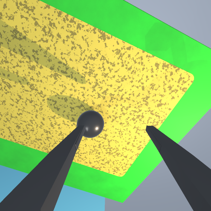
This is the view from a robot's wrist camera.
The camera's distance to the ball at column 91, row 123 comes out to 152 millimeters.
The spot at pixel column 186, row 111 lies at a distance from the spot at pixel column 206, row 107 of about 41 millimeters.
Along the viewing axis, the spot at pixel column 206, row 147 lies beyond the spot at pixel column 206, row 107 by 987 millimeters.
The camera is separated from the spot at pixel column 89, row 193 by 473 millimeters.
Checking the spot at pixel column 81, row 48 against the spot at pixel column 41, row 88, the farther from the camera turns out to be the spot at pixel column 41, row 88.
The difference in camera distance, the spot at pixel column 186, row 111 minus the spot at pixel column 62, row 60, is 25 millimeters.
